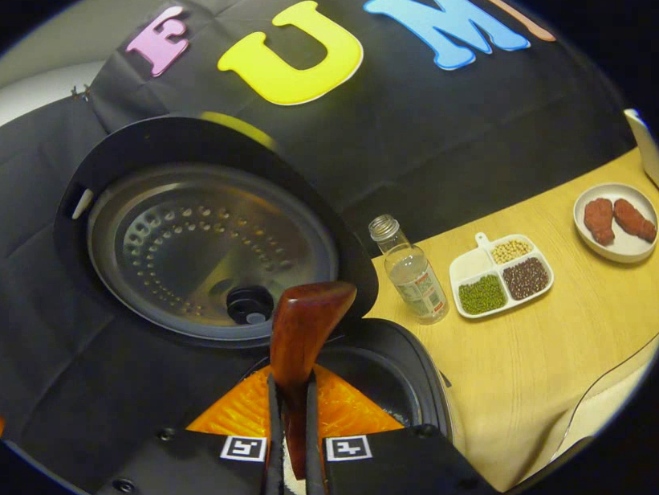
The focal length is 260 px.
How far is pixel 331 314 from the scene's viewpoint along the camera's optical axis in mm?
96

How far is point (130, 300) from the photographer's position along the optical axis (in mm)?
175

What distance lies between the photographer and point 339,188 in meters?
0.62

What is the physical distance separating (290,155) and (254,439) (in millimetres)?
630

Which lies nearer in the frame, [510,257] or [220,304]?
[220,304]

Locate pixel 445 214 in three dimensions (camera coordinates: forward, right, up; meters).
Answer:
(0.591, 0.291, 0.094)

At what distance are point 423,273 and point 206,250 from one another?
0.27m

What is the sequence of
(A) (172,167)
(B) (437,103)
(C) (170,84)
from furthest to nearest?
(C) (170,84)
(B) (437,103)
(A) (172,167)

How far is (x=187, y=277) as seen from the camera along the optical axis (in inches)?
6.90

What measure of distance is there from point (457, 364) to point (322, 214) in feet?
0.97

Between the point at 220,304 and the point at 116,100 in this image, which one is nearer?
the point at 220,304

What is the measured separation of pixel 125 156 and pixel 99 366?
0.74m

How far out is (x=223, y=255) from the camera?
166mm

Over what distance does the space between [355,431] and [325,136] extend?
611 millimetres

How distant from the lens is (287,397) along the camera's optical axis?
0.338ft

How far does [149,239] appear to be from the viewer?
14.3 centimetres

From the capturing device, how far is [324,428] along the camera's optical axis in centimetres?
7.4

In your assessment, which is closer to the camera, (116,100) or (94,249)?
(94,249)

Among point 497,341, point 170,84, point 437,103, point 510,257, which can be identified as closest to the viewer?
point 497,341

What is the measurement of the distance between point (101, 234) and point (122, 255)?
0.03 metres

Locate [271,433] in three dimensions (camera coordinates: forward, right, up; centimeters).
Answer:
(6.8, -1.8, -7.6)

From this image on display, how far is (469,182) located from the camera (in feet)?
1.76

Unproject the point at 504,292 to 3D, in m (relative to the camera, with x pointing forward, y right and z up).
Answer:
(0.317, 0.266, -0.072)
